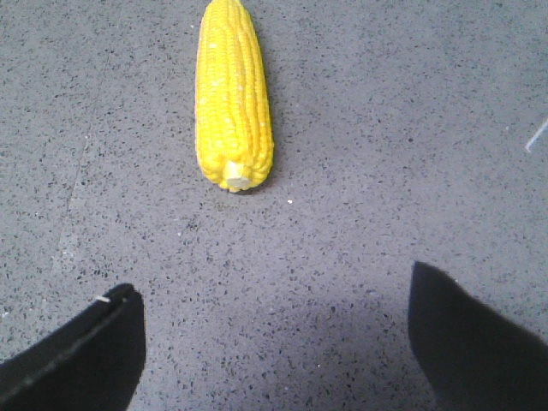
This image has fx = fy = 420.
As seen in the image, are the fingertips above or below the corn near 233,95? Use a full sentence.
The fingertips appear below the corn near 233,95 in the image.
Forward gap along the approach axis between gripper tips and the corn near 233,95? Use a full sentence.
Measured along the approach axis, the fingertips are short of the corn near 233,95 by 7.0 in.
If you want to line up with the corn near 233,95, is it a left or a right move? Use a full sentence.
To bring the tool in line with the corn near 233,95, nudge it left.
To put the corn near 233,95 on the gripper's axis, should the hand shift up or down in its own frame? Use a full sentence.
For pointing at the corn near 233,95, the required vertical shift in the tool frame is up.
